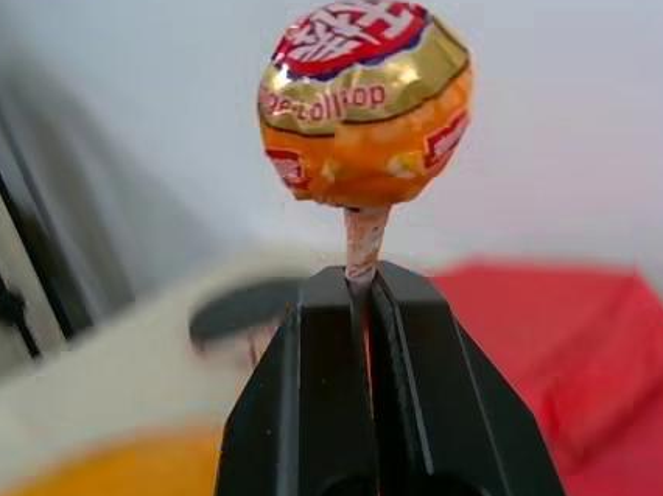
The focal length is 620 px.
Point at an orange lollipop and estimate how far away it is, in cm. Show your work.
Location: (368, 81)
Endpoints: (300, 197), (424, 7)
Span in the image = √((424 − 300)² + (197 − 7)²) = 227 px
True span ≈ 3.1 cm
Depth = focal length × true span ÷ span in the image = 620 × 3.1 ÷ 227 = 8.5 cm
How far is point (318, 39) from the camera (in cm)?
8.4
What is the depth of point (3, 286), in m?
1.04
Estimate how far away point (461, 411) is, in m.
0.07
